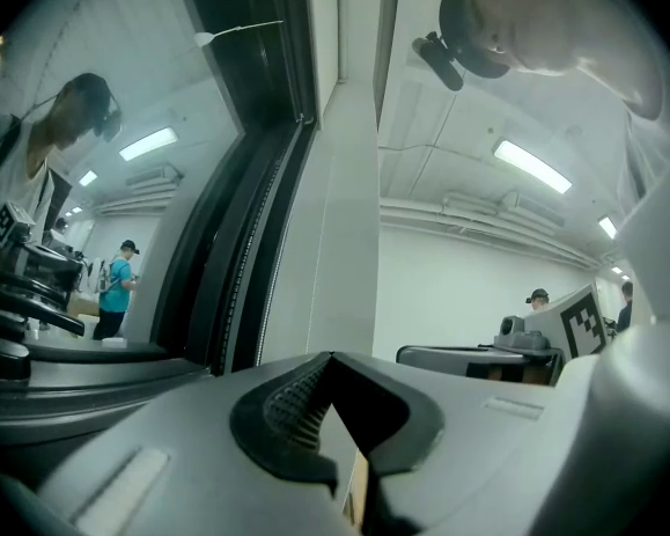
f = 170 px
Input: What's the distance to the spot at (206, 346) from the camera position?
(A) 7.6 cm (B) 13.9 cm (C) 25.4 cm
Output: (C) 25.4 cm
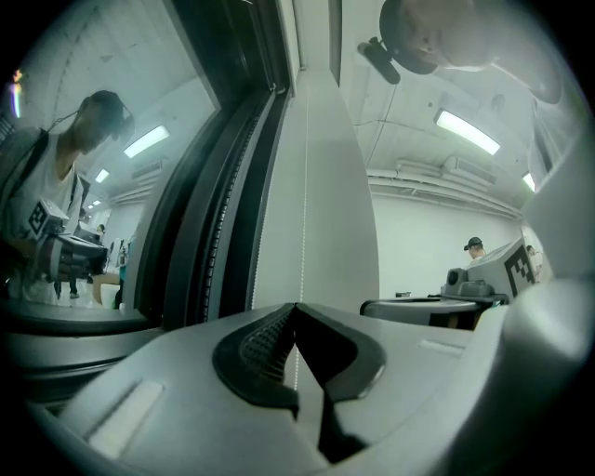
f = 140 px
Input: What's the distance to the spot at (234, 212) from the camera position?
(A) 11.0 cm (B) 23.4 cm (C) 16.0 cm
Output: (B) 23.4 cm
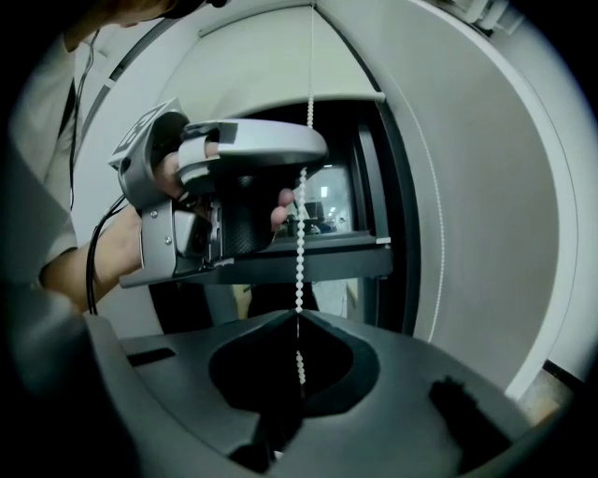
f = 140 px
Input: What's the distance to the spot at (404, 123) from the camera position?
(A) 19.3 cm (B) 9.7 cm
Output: (A) 19.3 cm
